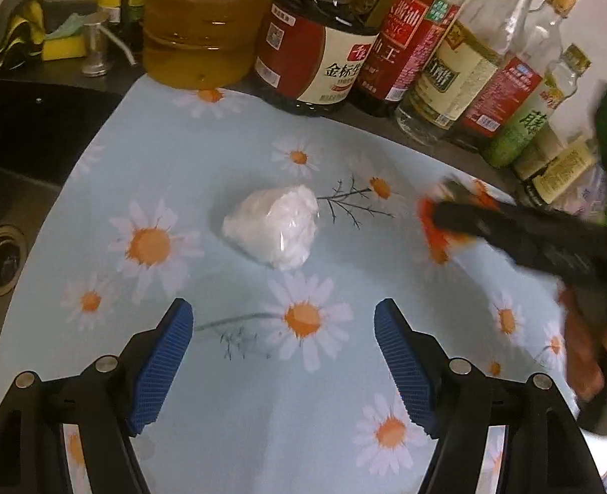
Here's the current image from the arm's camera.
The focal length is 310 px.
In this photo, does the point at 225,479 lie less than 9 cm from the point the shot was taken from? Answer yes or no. No.
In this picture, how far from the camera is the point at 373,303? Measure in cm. The camera is 20.8 cm from the point at 373,303.
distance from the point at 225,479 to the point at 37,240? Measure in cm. They're about 18.7 cm apart.
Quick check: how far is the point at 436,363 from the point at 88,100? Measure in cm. The distance is about 33.2 cm.
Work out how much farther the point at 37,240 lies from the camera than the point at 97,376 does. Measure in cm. 7.9 cm behind.
